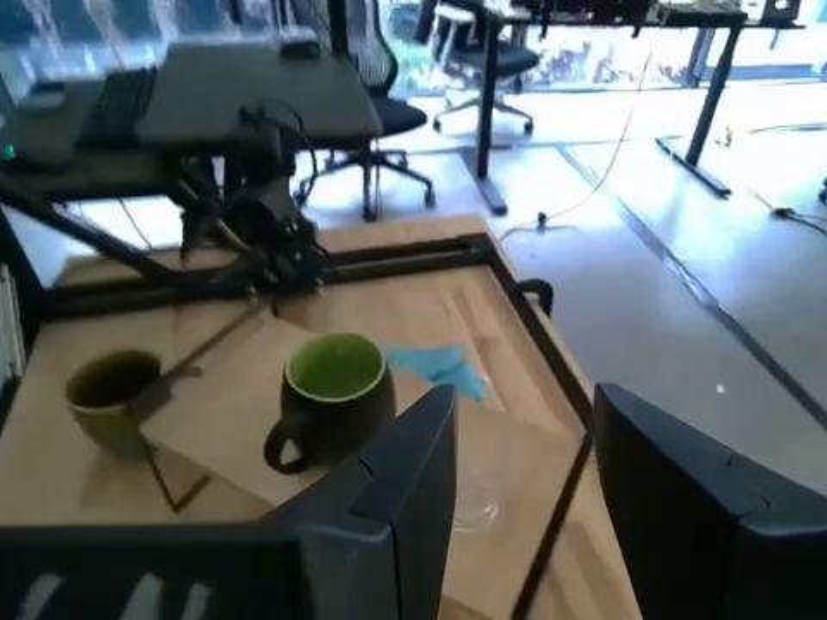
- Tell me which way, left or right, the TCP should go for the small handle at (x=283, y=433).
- Left.
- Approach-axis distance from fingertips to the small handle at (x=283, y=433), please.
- 29.3 centimeters.
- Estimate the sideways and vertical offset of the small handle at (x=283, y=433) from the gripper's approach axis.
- Left by 17.1 centimeters / down by 19.7 centimeters.
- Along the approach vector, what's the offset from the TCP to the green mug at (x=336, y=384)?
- 36.8 centimeters.
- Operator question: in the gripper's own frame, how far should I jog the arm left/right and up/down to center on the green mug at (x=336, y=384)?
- Left by 14.5 centimeters / down by 19.3 centimeters.
